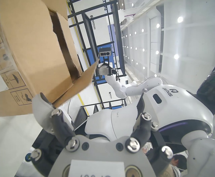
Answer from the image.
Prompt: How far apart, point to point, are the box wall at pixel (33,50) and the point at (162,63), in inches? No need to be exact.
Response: I get 225 inches.

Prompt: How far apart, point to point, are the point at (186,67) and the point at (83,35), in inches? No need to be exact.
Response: I get 180 inches.

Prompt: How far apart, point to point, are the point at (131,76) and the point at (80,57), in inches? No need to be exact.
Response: I get 168 inches.

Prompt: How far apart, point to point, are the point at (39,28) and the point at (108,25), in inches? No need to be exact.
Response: I get 121 inches.

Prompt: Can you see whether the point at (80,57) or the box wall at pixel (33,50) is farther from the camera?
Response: That would be the point at (80,57).

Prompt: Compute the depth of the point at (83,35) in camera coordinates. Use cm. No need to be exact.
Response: I'd say 272 centimetres.

